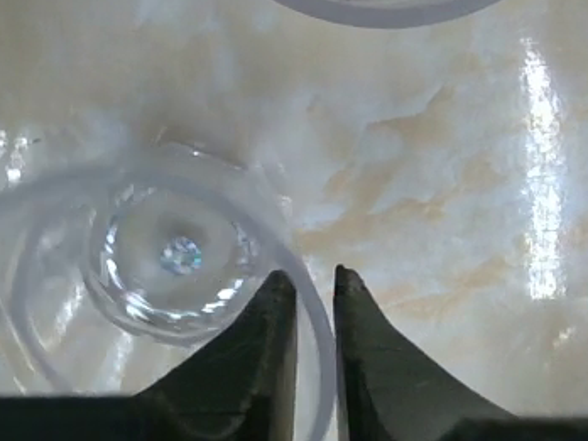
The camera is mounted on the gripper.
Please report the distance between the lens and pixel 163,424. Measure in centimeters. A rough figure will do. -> Around 4 centimeters.
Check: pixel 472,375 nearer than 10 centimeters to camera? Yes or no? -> No.
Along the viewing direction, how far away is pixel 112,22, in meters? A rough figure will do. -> Around 0.19 meters.
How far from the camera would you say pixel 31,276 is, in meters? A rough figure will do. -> Around 0.22 meters.
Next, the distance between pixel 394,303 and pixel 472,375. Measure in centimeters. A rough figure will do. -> Around 4 centimeters.
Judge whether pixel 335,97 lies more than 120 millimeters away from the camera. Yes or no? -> Yes.
